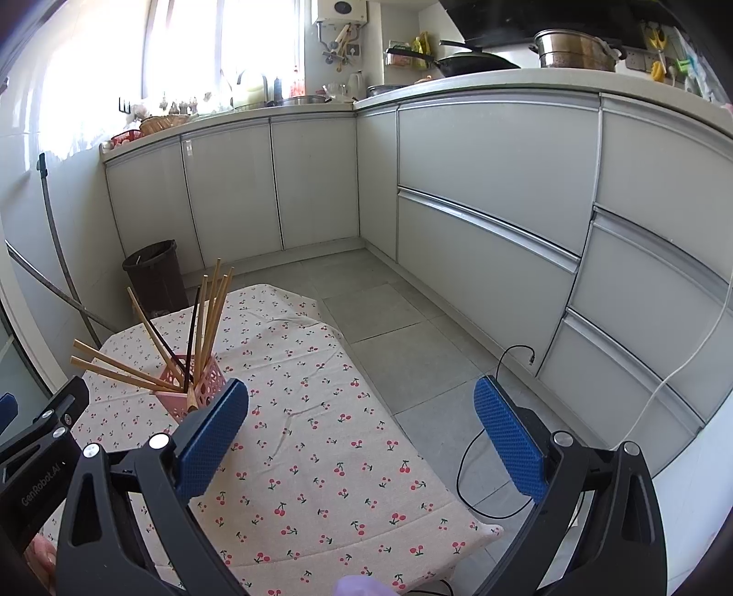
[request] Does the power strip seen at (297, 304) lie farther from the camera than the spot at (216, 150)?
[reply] no power strip visible
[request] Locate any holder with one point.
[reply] (200, 389)
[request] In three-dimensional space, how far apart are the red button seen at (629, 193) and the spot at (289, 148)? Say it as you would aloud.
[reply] red button not visible
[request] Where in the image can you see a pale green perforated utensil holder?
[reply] no pale green perforated utensil holder visible
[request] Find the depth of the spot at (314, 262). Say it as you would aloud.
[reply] one hundred forty-one centimetres
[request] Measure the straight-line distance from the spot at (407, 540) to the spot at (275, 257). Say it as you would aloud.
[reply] one hundred thirty-two centimetres
